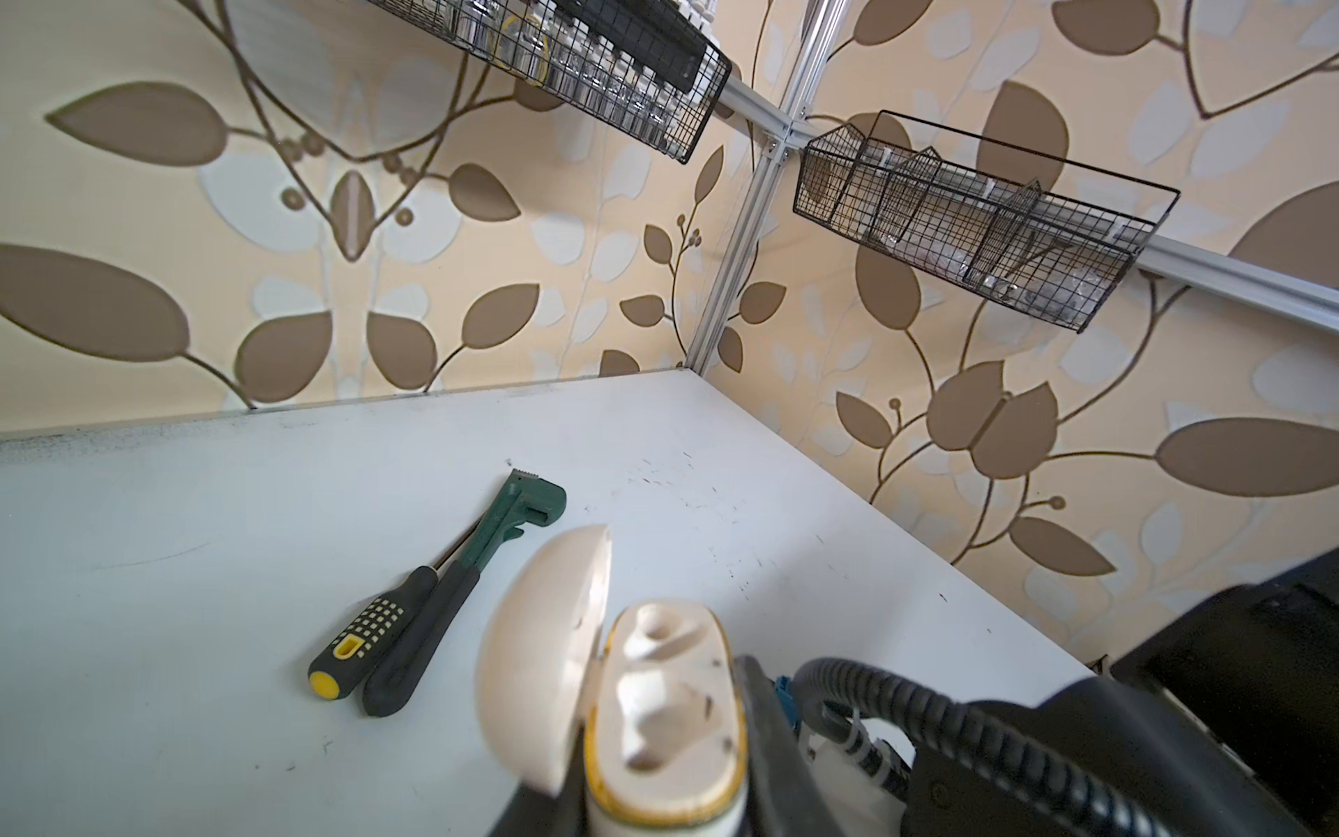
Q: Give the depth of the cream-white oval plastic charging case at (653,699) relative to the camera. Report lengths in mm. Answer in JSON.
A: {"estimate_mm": 72}
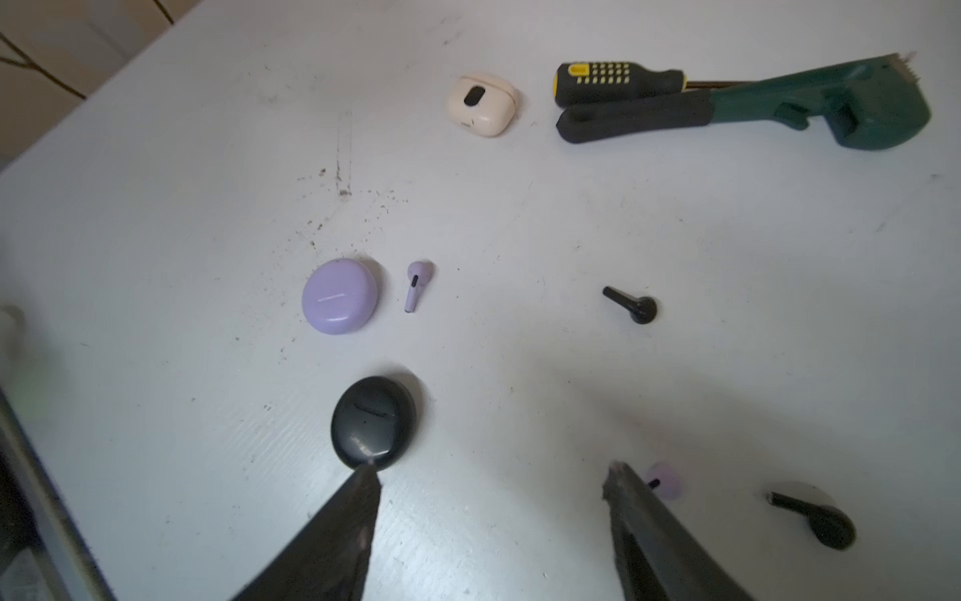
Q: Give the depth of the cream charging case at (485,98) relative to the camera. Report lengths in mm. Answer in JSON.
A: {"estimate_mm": 253}
